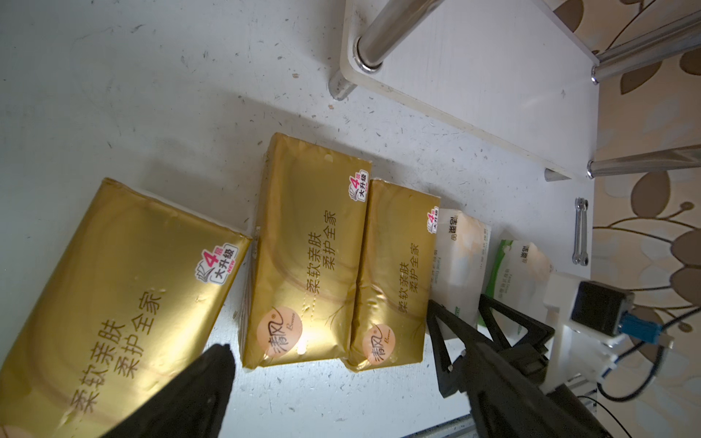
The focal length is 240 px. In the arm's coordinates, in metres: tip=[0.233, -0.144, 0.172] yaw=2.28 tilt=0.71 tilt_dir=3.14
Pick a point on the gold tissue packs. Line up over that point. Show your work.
Gold tissue packs: at (303, 246)
Going straight down, the gripper lands at: (288, 302)
Error right in the picture ≈ 0.009 m
Error up in the picture ≈ 0.035 m
Picture right, in the arm's axes = (cos(yaw), sin(yaw)) = (cos(2.28), sin(2.28)) = (-0.651, 0.759)
Picture up, in the arm's axes = (-sin(yaw), cos(yaw)) = (-0.759, -0.651)
Move = error right * picture right + error up * picture up = 0.009 * (-0.651, 0.759) + 0.035 * (-0.759, -0.651) = (-0.032, -0.016) m
Goal = tip + move = (0.233, -0.144) + (-0.032, -0.016) = (0.201, -0.160) m
Length of the move = sqrt((-0.032)^2 + (-0.016)^2) = 0.036 m
Lined up before the move (within 0.02 m)? 0.036 >= 0.02, so no
